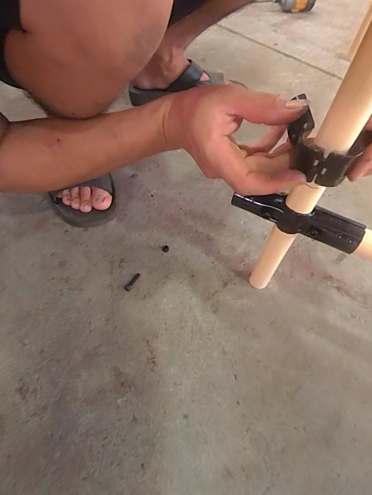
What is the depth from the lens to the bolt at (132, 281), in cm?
40.6
